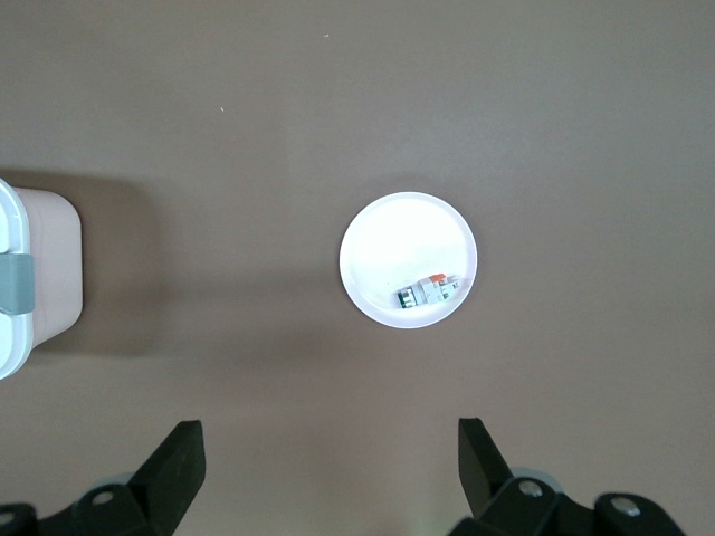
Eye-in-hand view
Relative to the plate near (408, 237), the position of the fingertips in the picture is lower.
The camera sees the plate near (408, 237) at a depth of 23 inches.
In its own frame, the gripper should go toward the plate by 3 inches to the right and 2 inches up.
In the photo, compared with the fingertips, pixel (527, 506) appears lower.
